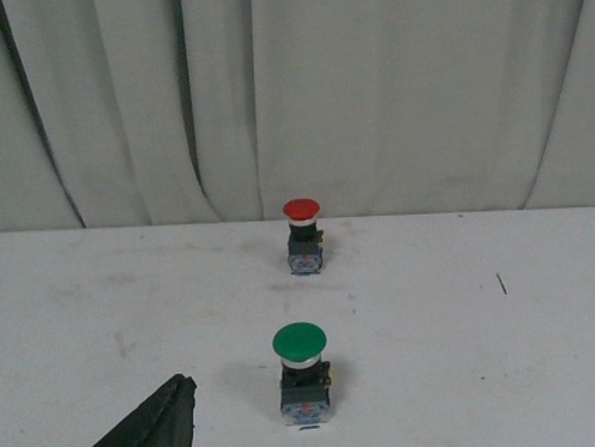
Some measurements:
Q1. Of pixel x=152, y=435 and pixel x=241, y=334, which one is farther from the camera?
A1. pixel x=241, y=334

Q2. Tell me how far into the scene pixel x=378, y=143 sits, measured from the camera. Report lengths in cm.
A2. 64.8 cm

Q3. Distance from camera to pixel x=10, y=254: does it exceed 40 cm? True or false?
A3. true

